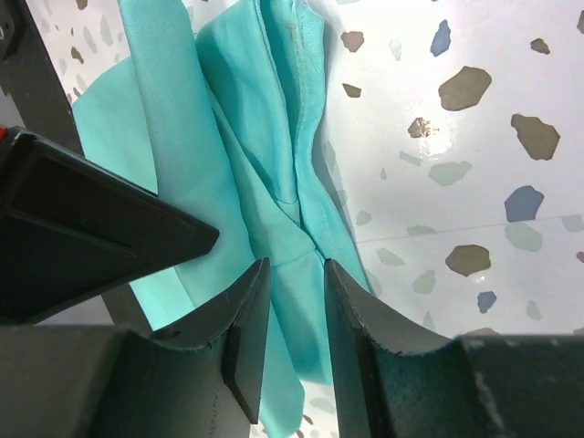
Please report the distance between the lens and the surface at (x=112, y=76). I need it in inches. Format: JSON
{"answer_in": 8.8}
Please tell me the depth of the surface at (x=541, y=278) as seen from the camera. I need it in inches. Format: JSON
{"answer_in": 5.6}
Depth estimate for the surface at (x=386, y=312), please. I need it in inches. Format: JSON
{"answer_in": 3.5}
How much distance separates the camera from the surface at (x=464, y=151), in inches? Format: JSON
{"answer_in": 5.6}
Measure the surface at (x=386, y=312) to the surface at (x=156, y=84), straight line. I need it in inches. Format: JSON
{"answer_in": 5.3}
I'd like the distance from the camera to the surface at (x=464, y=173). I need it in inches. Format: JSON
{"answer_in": 5.7}
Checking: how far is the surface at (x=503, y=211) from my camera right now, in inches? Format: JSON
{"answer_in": 5.6}
